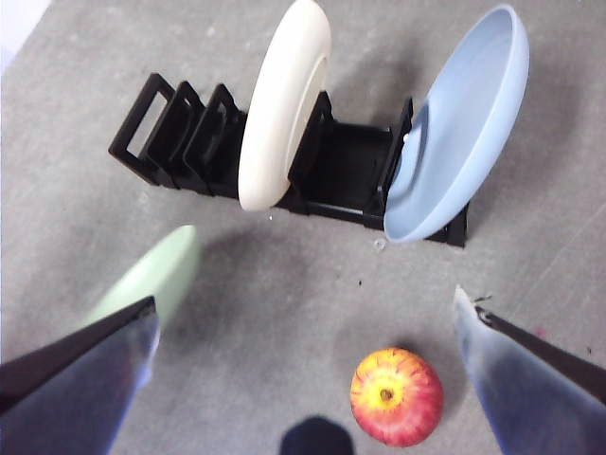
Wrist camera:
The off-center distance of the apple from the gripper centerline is 0.5 inches right.
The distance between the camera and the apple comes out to 2.5 inches.
